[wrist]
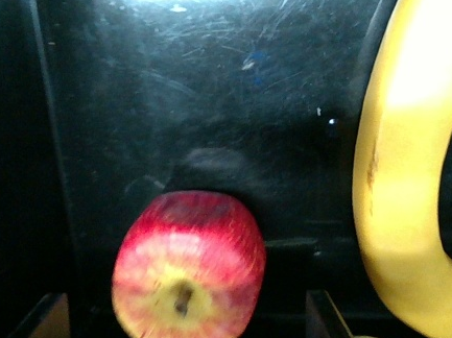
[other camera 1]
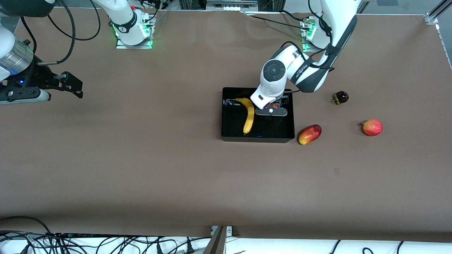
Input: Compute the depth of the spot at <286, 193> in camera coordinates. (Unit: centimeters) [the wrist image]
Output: 21 cm.
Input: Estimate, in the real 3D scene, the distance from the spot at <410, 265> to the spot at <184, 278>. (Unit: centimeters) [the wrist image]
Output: 10 cm.
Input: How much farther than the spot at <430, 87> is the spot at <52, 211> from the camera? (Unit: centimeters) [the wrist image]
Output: 6 cm.
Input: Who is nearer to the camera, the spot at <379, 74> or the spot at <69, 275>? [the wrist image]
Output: The spot at <379, 74>.
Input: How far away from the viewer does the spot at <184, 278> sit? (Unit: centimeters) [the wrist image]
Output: 16 cm.
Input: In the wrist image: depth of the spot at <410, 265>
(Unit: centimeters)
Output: 18 cm.
